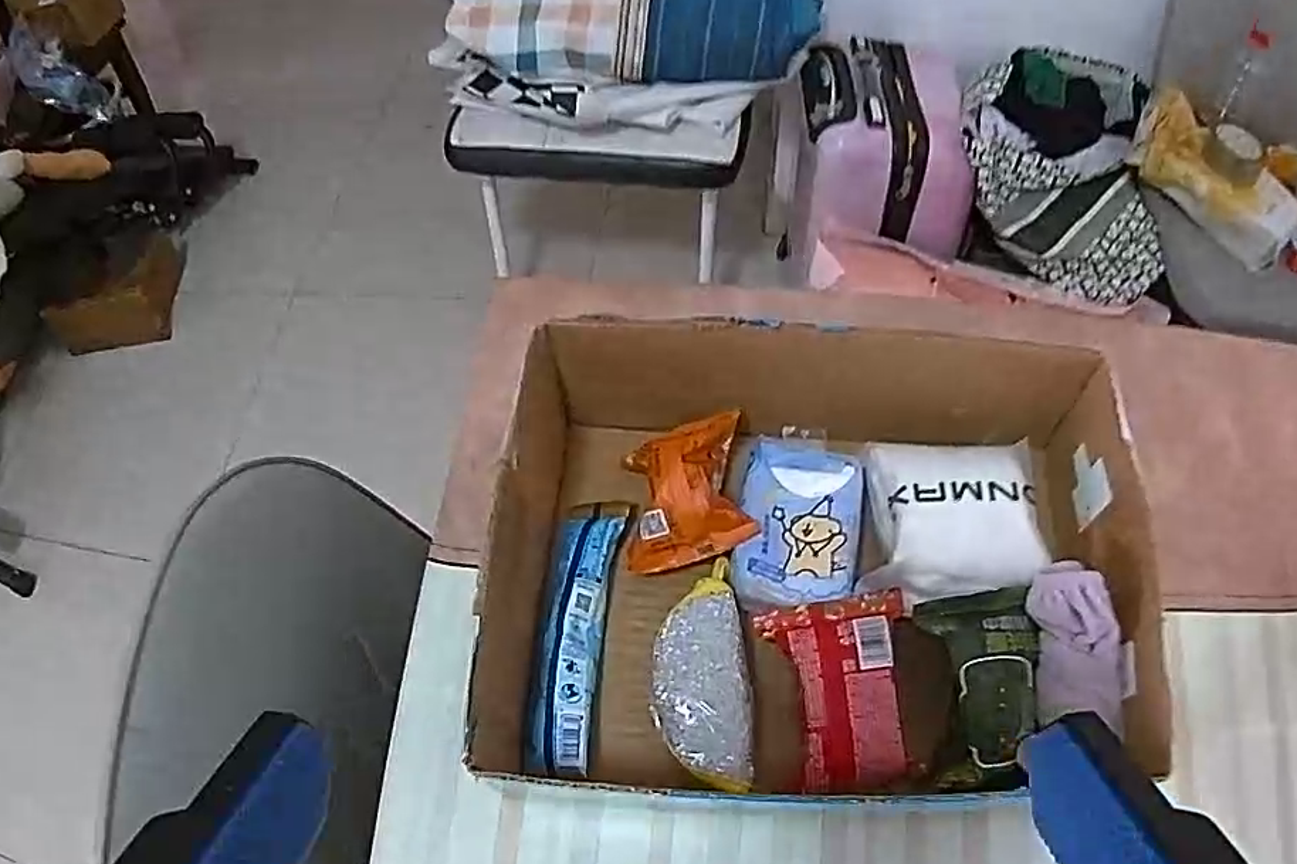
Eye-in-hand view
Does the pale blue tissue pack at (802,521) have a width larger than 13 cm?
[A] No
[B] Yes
[A]
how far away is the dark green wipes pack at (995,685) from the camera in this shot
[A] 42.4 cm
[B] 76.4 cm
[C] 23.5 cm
[A]
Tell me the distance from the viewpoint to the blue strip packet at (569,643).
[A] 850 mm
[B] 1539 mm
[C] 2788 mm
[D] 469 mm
[D]
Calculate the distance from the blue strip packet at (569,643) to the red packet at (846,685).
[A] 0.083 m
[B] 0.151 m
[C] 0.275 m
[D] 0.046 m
[B]
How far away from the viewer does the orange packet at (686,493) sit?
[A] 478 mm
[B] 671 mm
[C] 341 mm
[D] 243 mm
[A]
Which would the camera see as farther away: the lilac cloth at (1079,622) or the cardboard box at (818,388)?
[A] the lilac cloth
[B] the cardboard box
[B]
